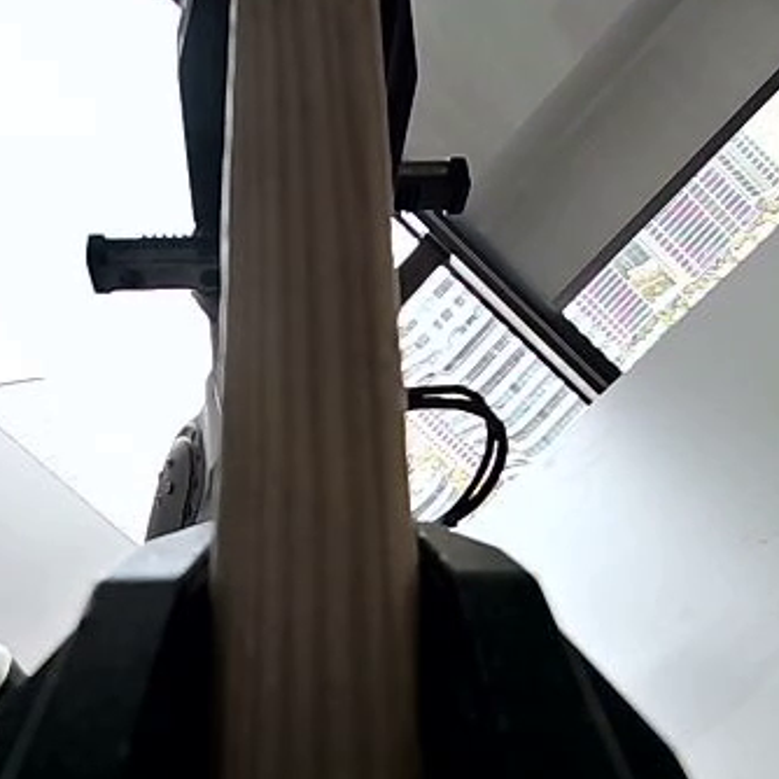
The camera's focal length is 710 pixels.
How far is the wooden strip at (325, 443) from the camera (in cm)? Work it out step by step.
Real size ≈ 2.1 cm
Endpoints: (222, 443), (402, 443)
Size in pixels = 402 - 222 = 180 px
Depth = focal length · real size / size in pixels = 710 · 2.1 / 180 = 8.3 cm
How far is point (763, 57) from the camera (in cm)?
135.2
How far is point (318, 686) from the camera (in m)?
0.076
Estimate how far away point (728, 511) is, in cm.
30.3
